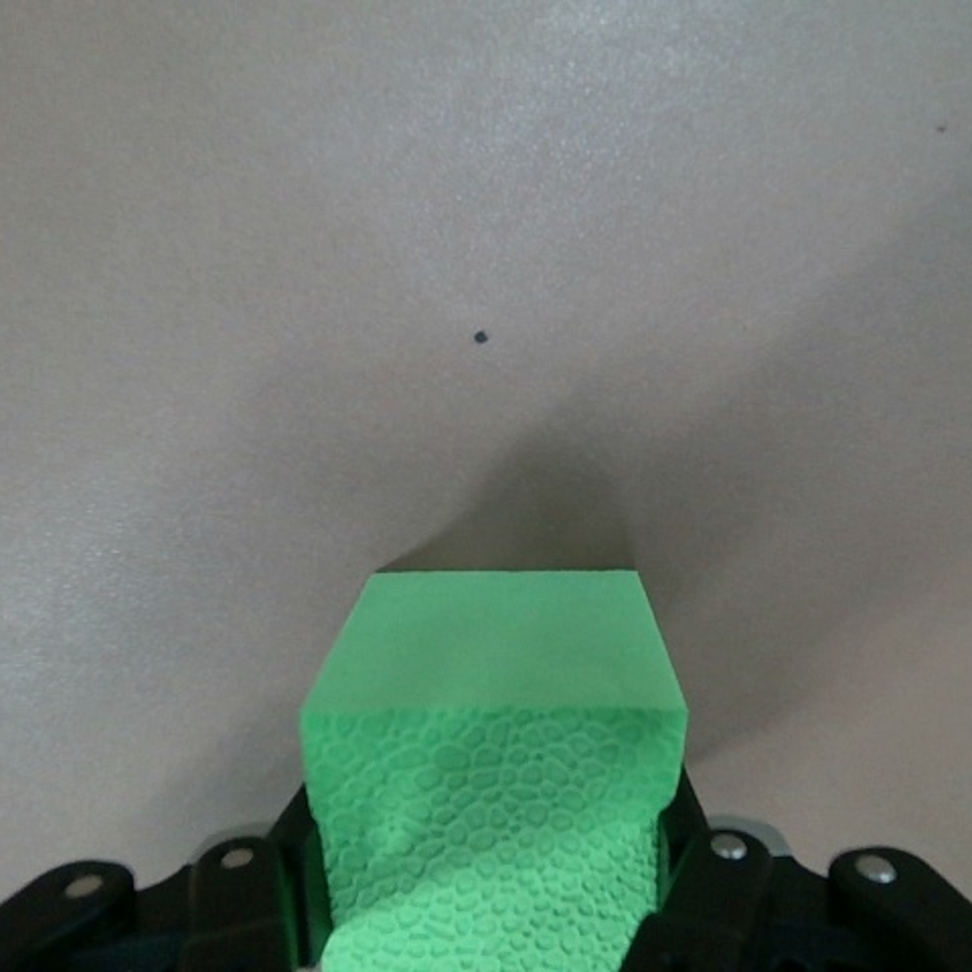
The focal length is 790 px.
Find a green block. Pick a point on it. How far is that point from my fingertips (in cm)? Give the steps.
Where the fingertips would meet: pixel (502, 774), depth ≈ 16.4 cm
Green block: pixel (497, 717), depth ≈ 12.1 cm
Ahead = object depth - fingertip depth = 12.1 - 16.4 = -4.3 cm
Right of the fingertips ≈ 0.2 cm
Down from the fingertips ≈ -2.5 cm
Straight-line distance = sqrt(ahead^2 + right^2 + down^2) = sqrt((-4.3)^2 + 0.2^2 + (-2.5)^2) = 5.0 cm
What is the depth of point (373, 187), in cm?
15.7
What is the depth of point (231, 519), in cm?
17.2
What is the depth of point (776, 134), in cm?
15.6
